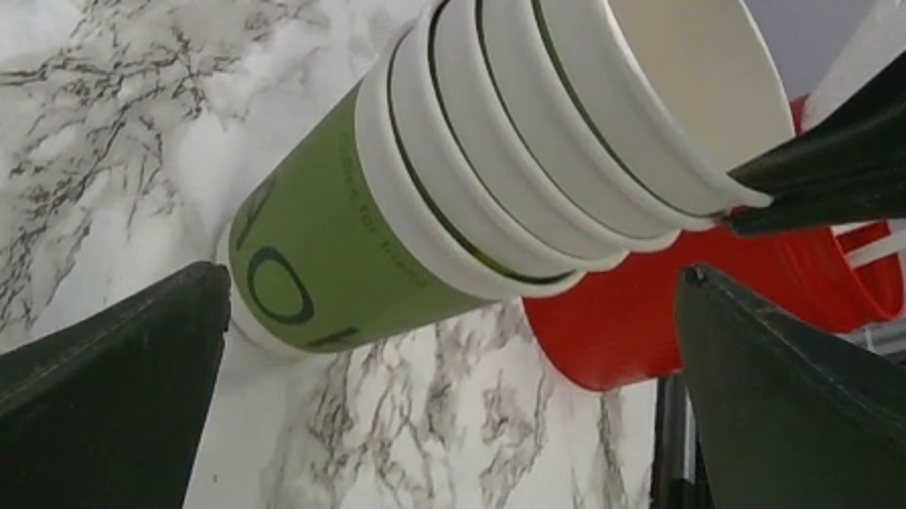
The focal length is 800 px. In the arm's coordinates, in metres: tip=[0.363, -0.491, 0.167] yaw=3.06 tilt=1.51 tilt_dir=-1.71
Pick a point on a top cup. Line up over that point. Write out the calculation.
Top cup: pixel (659, 43)
Spot straight below the gripper: (108, 444)
Offset right in the image ≈ 0.061 m
Offset up in the image ≈ 0.092 m
Image right, in the arm's axes = (cos(yaw), sin(yaw)) = (cos(3.06), sin(3.06)) = (-0.997, 0.082)
Image up, in the arm's axes = (-sin(yaw), cos(yaw)) = (-0.082, -0.997)
Move = offset right × image right + offset up × image up = 0.061 × (-0.997, 0.082) + 0.092 × (-0.082, -0.997) = (-0.068, -0.087) m
Target = tip + move = (0.363, -0.491) + (-0.068, -0.087) = (0.295, -0.578) m
Length of the move = √((-0.068)² + (-0.087)²) = 0.110 m
Already lined up (within 0.02 m)? 0.110 ≥ 0.02, so no
